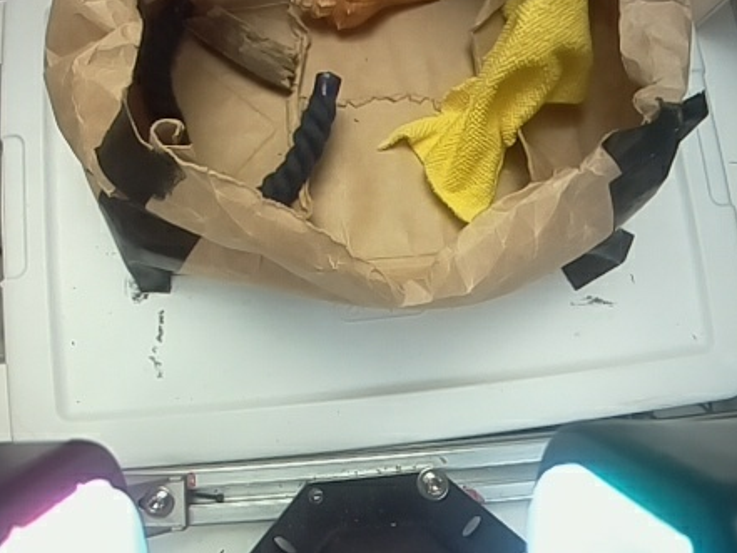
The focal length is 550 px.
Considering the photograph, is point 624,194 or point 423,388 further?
point 423,388

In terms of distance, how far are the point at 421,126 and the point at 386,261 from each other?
77mm

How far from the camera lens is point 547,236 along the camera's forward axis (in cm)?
19.0

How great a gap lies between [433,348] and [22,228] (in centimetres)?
22.4

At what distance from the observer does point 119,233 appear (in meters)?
0.21

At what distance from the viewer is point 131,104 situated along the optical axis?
16.9 centimetres

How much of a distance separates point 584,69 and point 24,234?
29.1 centimetres

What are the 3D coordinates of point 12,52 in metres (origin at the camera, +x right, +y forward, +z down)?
(-0.202, 0.288, -0.128)

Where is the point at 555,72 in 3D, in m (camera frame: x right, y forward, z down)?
(0.086, 0.257, -0.093)

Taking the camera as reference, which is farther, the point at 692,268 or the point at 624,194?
the point at 692,268

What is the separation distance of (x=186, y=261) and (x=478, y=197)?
0.15 metres

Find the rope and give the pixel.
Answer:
(299, 146)

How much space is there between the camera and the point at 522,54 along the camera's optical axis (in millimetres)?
247

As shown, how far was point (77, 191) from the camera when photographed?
0.907ft

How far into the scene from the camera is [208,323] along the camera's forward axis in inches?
10.73

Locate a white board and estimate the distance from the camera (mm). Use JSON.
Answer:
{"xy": [391, 356], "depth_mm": 278}

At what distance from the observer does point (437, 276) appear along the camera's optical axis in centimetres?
18.4

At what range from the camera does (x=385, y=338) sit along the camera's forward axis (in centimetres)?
27.9
